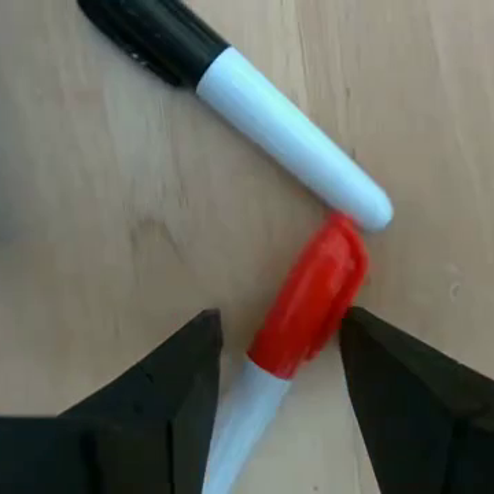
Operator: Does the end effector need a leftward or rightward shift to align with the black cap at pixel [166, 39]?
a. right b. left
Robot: b
